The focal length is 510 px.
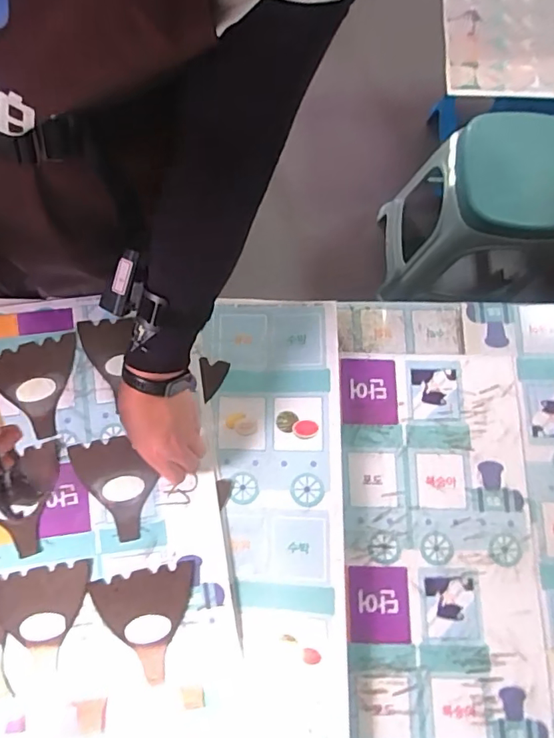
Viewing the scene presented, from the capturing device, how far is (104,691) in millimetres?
547

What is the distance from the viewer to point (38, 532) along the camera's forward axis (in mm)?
577

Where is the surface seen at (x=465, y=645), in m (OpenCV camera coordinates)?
(0.214, 0.327, 0.627)

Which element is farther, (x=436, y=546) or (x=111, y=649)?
(x=436, y=546)

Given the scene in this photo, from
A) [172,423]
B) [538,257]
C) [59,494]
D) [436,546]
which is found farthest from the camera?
[538,257]

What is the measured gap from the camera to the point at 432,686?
0.612m

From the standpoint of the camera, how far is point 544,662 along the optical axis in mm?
640

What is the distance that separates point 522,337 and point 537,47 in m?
0.967

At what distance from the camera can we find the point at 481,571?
0.656m

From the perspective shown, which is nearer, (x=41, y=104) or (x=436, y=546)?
(x=41, y=104)

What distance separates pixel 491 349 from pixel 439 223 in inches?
25.83

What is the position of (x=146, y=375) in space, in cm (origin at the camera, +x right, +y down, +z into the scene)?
(-13.7, 0.7, 50.1)

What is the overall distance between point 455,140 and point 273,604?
3.738ft

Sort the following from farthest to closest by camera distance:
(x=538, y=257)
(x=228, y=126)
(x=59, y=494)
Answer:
1. (x=538, y=257)
2. (x=59, y=494)
3. (x=228, y=126)

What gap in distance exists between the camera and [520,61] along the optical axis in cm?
132.0

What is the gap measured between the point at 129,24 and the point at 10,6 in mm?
67

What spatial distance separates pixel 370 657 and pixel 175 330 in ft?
1.463

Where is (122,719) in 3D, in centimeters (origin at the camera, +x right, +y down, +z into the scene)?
(-17.8, 39.5, 54.5)

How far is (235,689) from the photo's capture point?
1.862ft

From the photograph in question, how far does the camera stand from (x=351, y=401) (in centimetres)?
68.5

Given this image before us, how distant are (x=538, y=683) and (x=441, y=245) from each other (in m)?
0.952

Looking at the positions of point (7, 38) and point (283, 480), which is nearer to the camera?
point (7, 38)

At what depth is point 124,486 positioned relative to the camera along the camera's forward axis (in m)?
0.600
